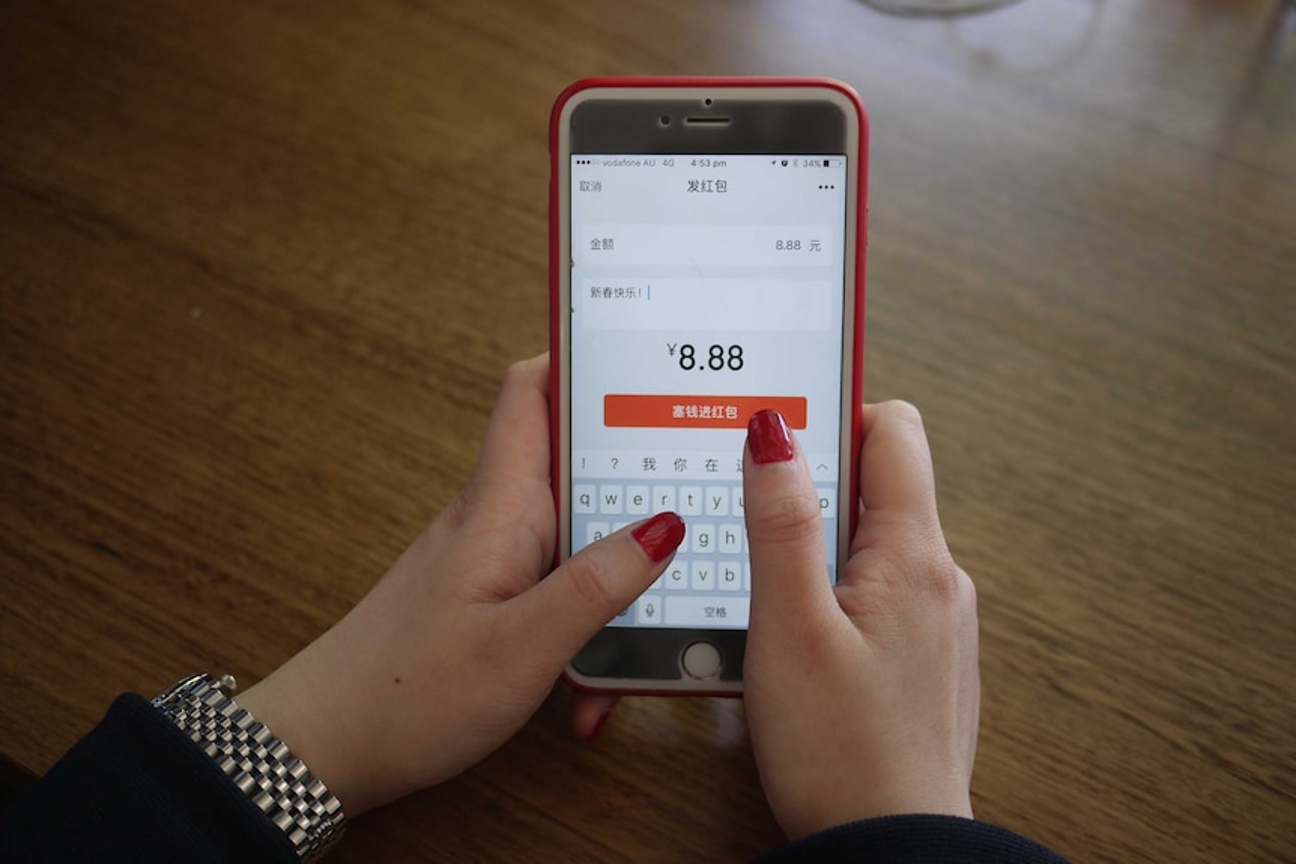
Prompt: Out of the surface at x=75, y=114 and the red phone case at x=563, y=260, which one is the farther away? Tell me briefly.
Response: The surface at x=75, y=114 sits farther back.

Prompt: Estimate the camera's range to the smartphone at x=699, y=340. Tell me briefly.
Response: It's roughly 40.1 centimetres from the lens.

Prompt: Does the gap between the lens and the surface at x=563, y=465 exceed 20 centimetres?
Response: yes

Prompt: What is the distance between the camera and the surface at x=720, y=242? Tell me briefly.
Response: Somewhere near 40.0 centimetres.

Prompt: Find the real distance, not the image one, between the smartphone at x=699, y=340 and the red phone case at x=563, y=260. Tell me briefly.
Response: Close to 4.1 centimetres.

